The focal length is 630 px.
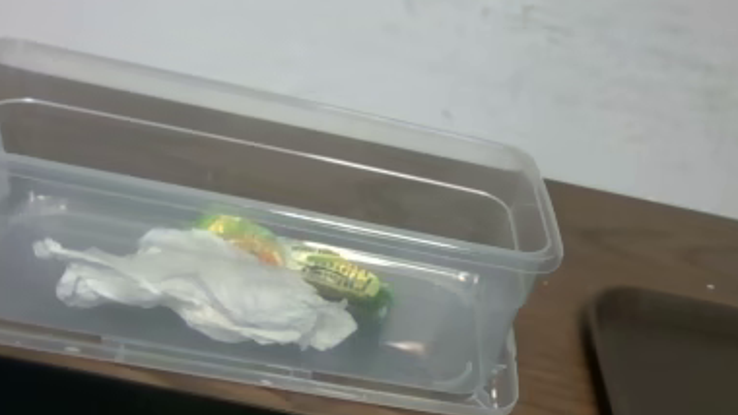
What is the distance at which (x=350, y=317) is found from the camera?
13.00 inches

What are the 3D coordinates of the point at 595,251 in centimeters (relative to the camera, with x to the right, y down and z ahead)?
(18.4, 3.5, 49.5)

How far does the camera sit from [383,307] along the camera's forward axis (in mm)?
317

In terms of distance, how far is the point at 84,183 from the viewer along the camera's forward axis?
28.3 centimetres

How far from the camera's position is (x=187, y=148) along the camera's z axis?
1.317ft

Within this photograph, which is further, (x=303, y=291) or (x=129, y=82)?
(x=129, y=82)

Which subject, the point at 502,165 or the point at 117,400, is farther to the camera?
the point at 502,165

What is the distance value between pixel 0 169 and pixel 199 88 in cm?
12.9

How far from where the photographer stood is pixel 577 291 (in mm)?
439

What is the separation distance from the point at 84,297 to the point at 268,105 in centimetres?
14.6

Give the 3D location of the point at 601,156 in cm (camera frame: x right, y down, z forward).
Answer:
(22.2, -4.9, 58.6)

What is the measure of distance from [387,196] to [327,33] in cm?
22.5

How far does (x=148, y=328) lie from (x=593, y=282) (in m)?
0.306

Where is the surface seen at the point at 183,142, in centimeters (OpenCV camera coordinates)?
(-11.0, -3.8, 40.0)

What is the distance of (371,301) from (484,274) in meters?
0.062

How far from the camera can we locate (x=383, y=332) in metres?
0.332

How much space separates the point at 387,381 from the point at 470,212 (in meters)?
0.119

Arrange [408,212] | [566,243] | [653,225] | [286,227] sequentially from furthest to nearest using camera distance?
[653,225], [566,243], [408,212], [286,227]

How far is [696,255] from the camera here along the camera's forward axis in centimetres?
51.9

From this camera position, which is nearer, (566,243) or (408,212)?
(408,212)

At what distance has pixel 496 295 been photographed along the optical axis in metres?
0.298

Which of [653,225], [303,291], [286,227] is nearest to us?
[286,227]

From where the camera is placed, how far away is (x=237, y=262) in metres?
0.323
